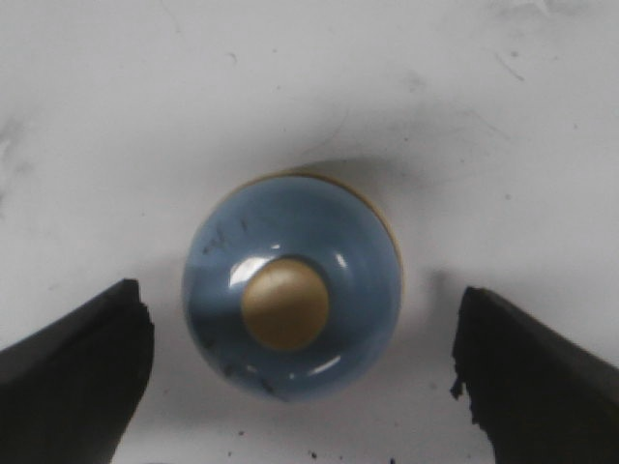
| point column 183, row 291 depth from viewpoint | 11.9 centimetres |
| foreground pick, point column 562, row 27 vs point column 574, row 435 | point column 574, row 435 |
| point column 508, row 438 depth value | 8.6 centimetres |
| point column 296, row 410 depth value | 15.3 centimetres |
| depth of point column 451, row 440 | 15.2 centimetres |
